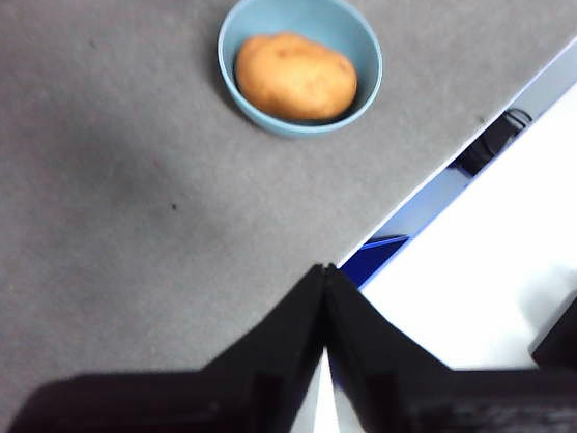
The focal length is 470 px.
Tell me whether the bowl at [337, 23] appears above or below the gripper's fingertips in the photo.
above
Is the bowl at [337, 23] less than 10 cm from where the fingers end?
no
